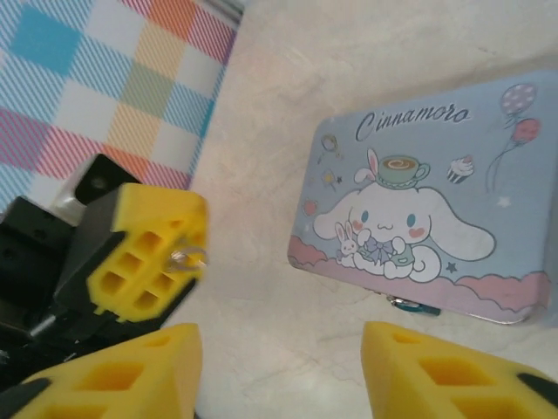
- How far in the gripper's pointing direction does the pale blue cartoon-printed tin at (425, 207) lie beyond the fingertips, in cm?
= 11
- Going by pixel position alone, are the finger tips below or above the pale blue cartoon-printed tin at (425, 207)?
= below
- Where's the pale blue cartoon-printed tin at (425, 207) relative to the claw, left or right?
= right
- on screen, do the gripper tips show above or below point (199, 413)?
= above
